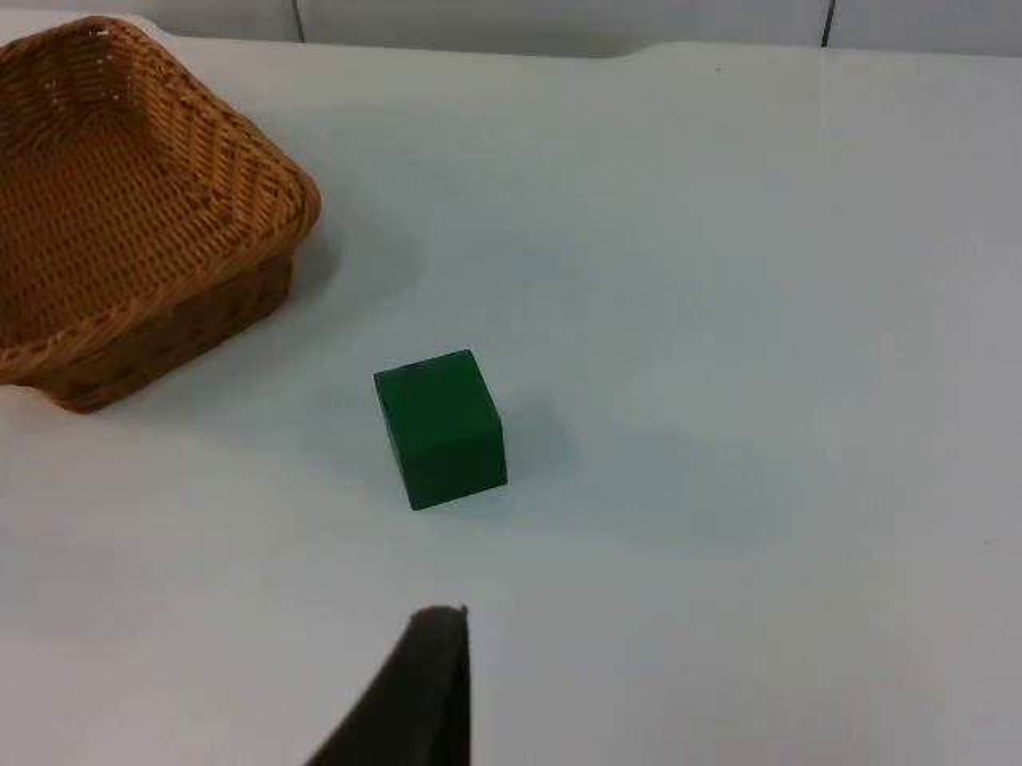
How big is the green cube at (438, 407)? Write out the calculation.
Actual size: about 6.6 cm
Opposite edges: (426, 361), (463, 495)
Size in the image = sqrt((463 - 426)^2 + (495 - 361)^2) = 139 px
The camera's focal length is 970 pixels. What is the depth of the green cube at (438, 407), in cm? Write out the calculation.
Distance from the camera = focal length * actual size / size in the image = 970 * 6.6 / 139 = 46.1 cm
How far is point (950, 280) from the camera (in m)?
0.55
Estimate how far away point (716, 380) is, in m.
0.51
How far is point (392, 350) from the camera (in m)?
0.53
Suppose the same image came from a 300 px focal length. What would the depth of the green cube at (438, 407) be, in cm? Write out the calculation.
Distance from the camera = focal length * actual size / size in the image = 300 * 6.6 / 139 = 14.2 cm
